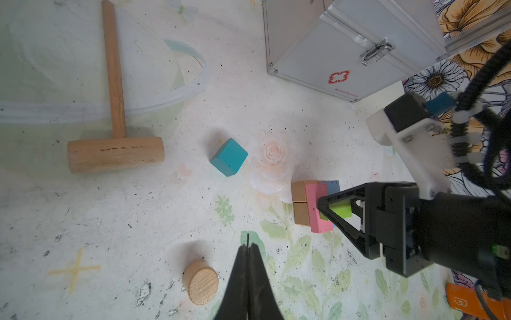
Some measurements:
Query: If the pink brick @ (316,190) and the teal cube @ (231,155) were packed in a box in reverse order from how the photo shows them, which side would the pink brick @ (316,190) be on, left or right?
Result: Left.
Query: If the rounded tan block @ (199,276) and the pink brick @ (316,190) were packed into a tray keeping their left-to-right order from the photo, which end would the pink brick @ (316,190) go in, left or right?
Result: Right.
